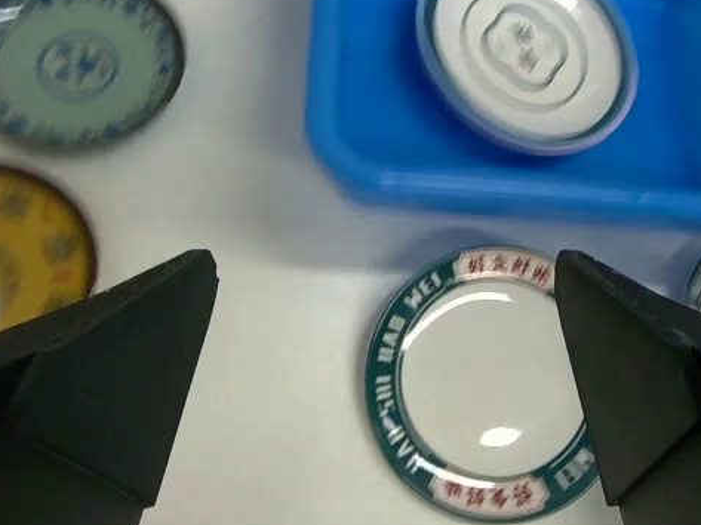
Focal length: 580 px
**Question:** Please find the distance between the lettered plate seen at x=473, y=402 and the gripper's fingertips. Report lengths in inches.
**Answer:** 11.3

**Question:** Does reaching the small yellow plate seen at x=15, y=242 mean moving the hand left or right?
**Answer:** left

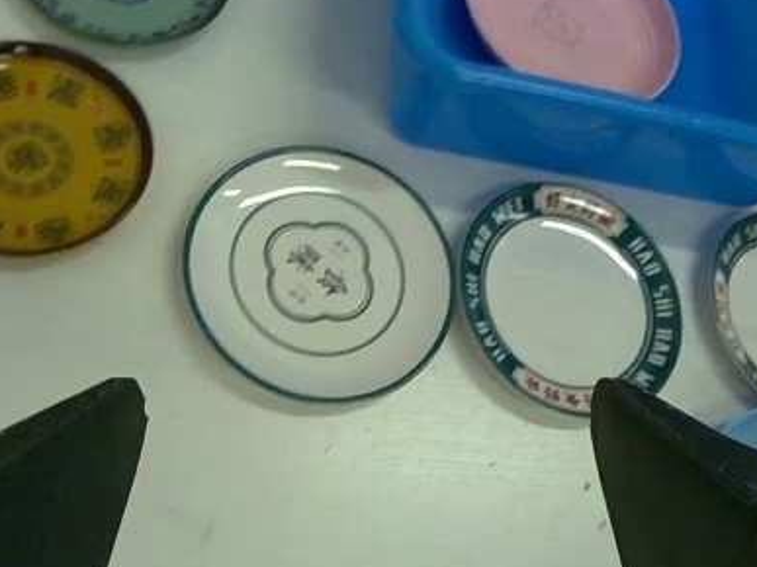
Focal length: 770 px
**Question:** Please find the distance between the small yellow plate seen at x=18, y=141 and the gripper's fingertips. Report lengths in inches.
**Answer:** 16.5

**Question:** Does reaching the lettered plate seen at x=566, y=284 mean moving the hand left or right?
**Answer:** right

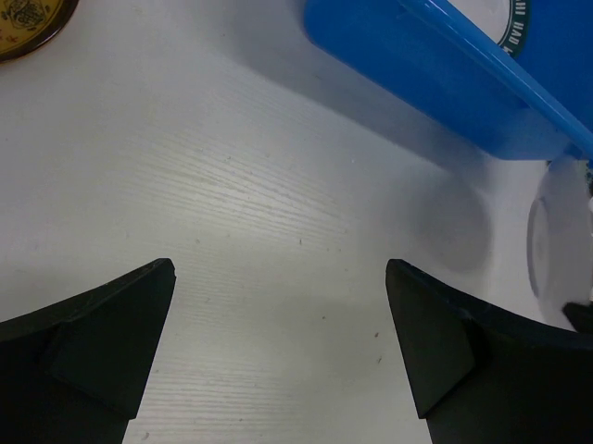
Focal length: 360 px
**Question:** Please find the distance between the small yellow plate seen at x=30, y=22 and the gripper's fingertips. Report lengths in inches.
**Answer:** 8.2

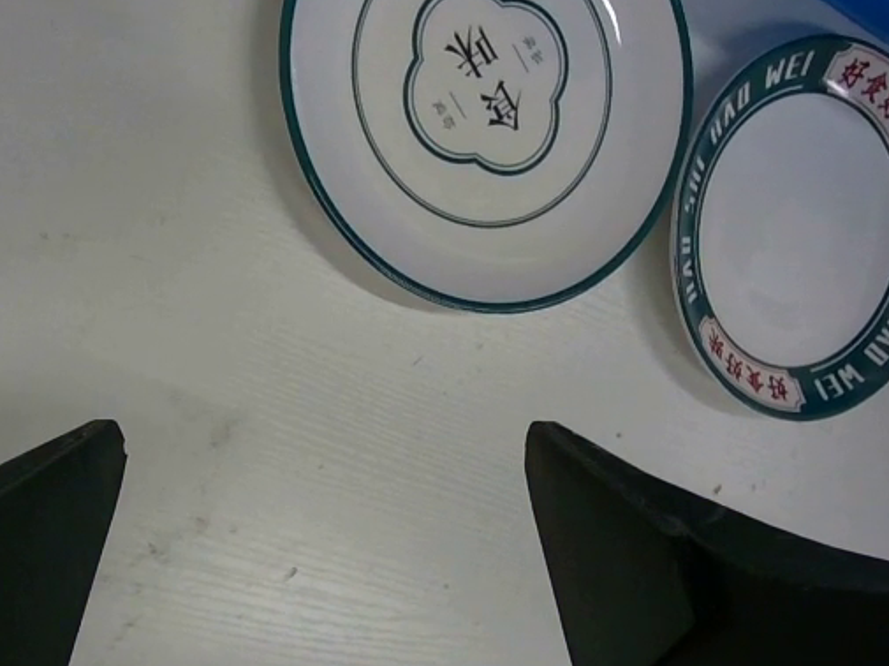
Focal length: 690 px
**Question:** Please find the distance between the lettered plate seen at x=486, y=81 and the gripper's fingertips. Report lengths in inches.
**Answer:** 7.6

